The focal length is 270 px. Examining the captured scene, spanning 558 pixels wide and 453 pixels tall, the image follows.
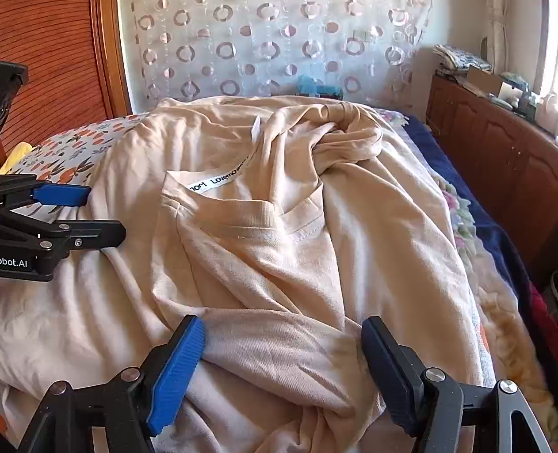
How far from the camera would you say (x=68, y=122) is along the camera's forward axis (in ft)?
3.52

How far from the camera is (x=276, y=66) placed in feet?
6.51

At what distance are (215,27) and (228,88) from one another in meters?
0.58

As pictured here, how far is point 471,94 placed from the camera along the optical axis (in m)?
1.31

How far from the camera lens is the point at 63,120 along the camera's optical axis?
1036mm

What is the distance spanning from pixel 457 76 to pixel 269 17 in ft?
4.76

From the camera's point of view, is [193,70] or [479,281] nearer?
[479,281]

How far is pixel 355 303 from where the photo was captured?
5.10 inches

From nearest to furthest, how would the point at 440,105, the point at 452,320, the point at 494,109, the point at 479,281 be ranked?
the point at 452,320
the point at 479,281
the point at 494,109
the point at 440,105

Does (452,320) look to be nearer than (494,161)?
Yes

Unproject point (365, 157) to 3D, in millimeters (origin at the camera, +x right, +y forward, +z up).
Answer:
(67, 206, 54)

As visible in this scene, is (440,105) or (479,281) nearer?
(479,281)

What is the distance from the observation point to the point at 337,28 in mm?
1694

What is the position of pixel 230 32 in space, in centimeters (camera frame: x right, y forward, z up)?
(-39.3, 183.2, 158.3)

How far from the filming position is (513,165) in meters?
0.97

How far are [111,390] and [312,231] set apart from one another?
125 mm

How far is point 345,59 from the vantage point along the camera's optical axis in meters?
1.84

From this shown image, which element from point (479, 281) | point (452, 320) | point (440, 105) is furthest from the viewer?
point (440, 105)

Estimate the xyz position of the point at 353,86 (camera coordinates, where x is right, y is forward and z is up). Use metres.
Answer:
(0.583, 1.956, 1.118)

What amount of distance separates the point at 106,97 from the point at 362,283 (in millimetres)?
1784

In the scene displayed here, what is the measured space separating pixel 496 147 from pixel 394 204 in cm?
149.3

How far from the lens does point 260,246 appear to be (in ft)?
0.45

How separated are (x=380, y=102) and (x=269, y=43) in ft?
3.25
